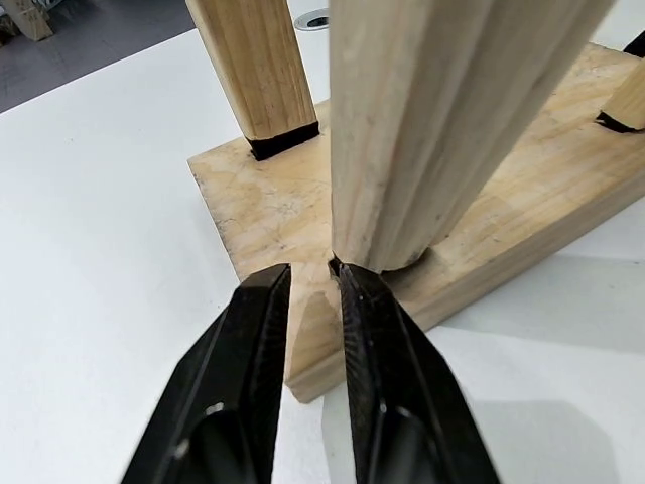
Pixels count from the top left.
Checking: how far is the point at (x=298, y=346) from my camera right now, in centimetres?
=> 10.9 centimetres
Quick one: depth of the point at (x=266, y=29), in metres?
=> 0.151 metres
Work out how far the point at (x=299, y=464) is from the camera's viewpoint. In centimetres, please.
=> 10.8 centimetres
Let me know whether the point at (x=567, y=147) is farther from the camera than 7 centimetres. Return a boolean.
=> true
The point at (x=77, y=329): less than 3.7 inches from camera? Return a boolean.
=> false
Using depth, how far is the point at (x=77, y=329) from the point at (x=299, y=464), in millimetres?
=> 136 millimetres
